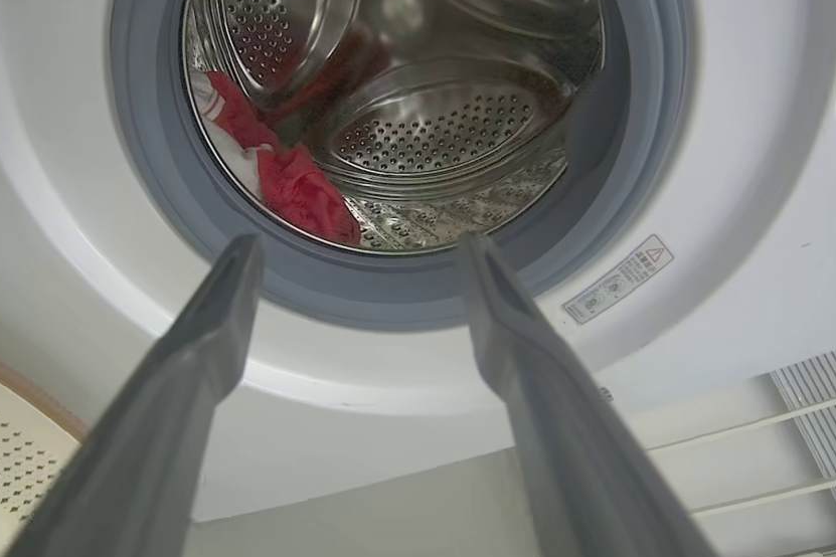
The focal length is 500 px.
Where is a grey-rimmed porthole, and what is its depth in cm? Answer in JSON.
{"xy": [459, 13], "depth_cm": 62.6}
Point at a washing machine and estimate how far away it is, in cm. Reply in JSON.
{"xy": [620, 68], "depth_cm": 29.4}
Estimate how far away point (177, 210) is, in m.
0.36
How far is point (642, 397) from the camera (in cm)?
38.7
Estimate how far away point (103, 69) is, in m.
0.31
